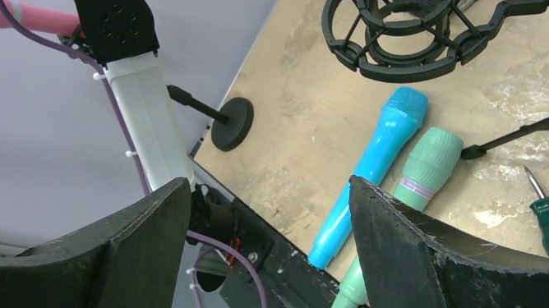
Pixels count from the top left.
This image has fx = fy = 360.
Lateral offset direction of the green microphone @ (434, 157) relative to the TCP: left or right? right
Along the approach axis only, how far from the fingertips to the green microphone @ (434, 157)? 15cm
